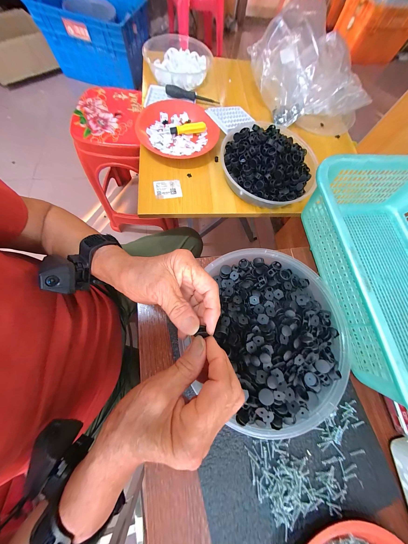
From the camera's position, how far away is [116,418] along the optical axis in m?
0.132

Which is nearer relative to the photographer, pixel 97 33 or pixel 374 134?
pixel 374 134

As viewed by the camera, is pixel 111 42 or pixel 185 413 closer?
pixel 185 413

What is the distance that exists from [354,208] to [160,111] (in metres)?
0.511

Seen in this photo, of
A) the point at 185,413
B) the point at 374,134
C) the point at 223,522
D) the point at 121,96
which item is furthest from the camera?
the point at 121,96

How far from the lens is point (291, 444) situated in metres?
0.232

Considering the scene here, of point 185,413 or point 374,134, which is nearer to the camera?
point 185,413

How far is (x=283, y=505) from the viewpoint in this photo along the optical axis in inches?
8.15

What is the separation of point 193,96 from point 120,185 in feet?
2.250

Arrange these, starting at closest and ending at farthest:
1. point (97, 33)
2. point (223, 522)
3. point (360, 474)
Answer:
point (223, 522) < point (360, 474) < point (97, 33)

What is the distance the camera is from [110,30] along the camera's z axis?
0.867 m

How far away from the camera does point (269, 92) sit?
1.672 feet

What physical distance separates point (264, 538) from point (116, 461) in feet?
0.765

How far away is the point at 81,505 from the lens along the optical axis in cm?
13.1

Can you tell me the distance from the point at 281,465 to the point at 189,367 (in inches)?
8.21

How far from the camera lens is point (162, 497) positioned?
215 mm

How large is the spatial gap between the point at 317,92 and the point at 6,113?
5.497 ft

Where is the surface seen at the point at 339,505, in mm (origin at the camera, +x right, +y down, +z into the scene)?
(169, 291, 216)

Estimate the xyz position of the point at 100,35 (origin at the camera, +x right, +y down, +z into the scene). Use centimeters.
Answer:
(-54.3, -124.2, 90.9)

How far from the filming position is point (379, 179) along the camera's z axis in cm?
32.3

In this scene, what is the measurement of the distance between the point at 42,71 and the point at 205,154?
147.3cm

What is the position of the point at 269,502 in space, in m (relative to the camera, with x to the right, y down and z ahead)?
(0.079, 0.280, 0.210)

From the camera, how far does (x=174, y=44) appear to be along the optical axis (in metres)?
0.510
